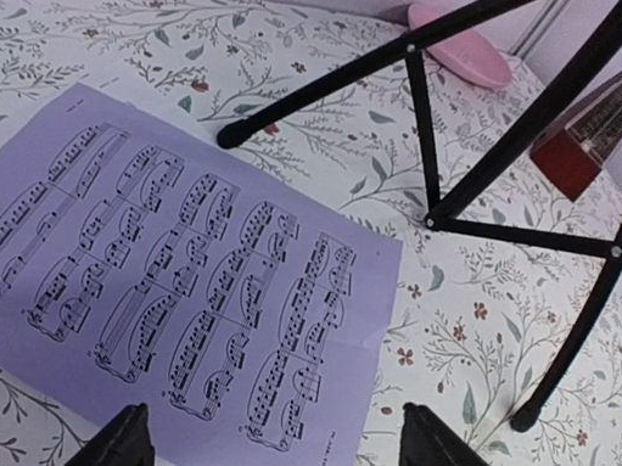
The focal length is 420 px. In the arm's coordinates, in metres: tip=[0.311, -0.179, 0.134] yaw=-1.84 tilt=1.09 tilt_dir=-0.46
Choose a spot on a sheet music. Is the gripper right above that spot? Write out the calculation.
Sheet music: at (123, 263)
Where the gripper would land: (195, 449)
Offset right in the picture ≈ -0.053 m
Offset up in the picture ≈ 0.105 m
Picture right, in the arm's axes = (cos(yaw), sin(yaw)) = (cos(-1.84), sin(-1.84)) = (-0.266, -0.964)
Picture up, in the arm's axes = (-sin(yaw), cos(yaw)) = (0.964, -0.266)
Move = offset right × picture right + offset up × picture up = -0.053 × (-0.266, -0.964) + 0.105 × (0.964, -0.266) = (0.115, 0.023) m
New position = tip + move = (0.311, -0.179) + (0.115, 0.023) = (0.426, -0.156) m
Distance to move = √(0.115² + 0.023²) = 0.117 m
Lined up (within 0.02 m)? 0.117 ≥ 0.02, so no
